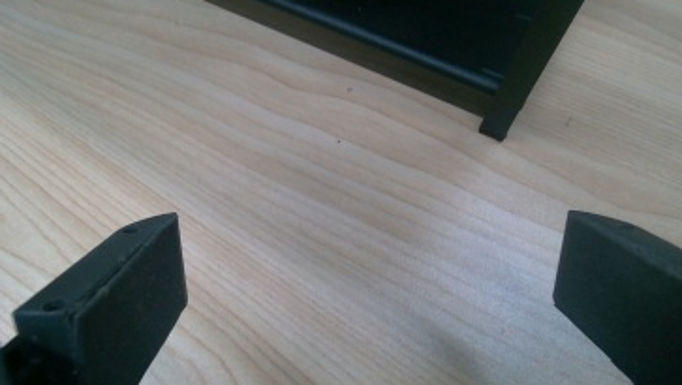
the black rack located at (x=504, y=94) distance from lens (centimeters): 14.3
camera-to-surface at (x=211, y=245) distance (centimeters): 13.6
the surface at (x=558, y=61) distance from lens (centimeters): 18.5
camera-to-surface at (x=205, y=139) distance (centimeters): 15.8
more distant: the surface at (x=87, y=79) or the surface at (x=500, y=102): surface at (x=87, y=79)
